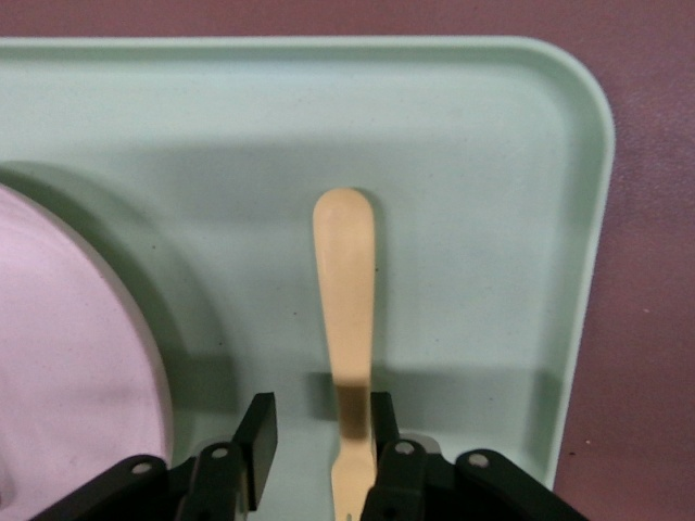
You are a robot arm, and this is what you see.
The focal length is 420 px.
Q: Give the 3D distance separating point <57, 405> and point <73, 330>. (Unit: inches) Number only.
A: 1.6
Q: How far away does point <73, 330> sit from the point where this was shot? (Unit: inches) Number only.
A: 7.2
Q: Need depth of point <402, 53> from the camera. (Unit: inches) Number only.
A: 5.4
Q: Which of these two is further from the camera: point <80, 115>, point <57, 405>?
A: point <57, 405>
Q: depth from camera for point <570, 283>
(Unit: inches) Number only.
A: 5.7
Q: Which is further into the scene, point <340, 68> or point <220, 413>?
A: point <220, 413>
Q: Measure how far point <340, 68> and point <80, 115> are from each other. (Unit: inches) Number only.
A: 4.1
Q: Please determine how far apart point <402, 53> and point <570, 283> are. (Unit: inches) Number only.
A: 3.8
